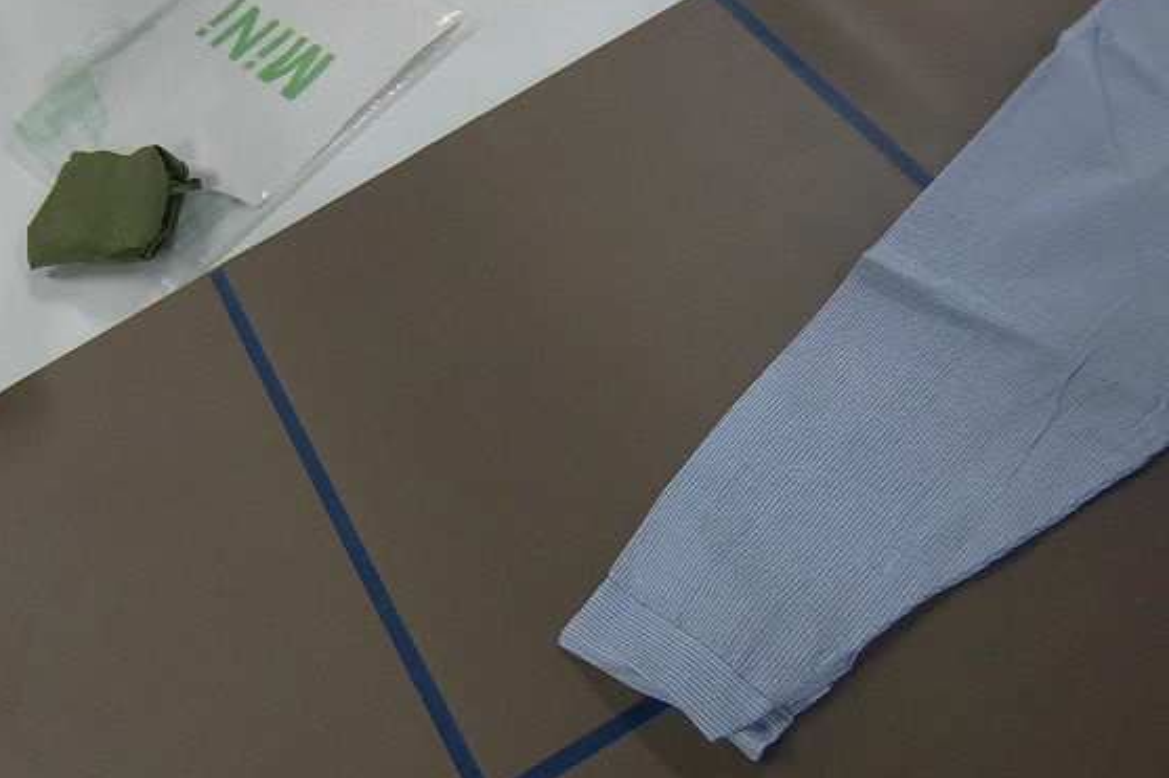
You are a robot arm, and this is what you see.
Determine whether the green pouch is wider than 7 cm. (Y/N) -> Y.
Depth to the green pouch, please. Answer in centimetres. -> 80.2
